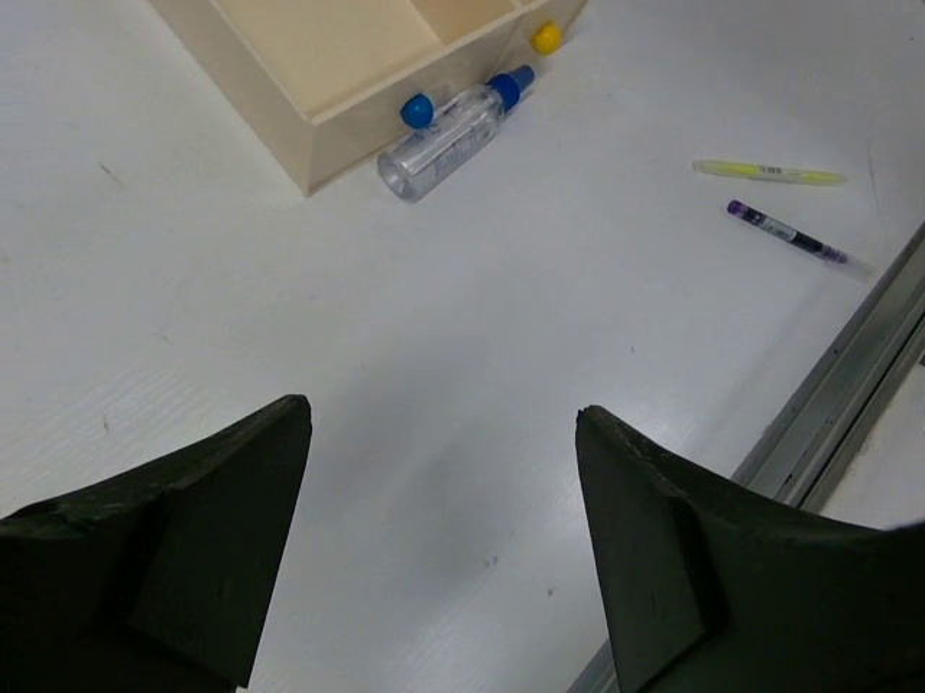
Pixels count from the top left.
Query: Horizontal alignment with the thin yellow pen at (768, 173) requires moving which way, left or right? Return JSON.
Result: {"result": "right"}
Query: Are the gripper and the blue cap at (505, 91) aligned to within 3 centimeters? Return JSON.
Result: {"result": false}
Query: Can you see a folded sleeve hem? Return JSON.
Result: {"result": false}
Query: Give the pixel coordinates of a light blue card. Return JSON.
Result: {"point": null}
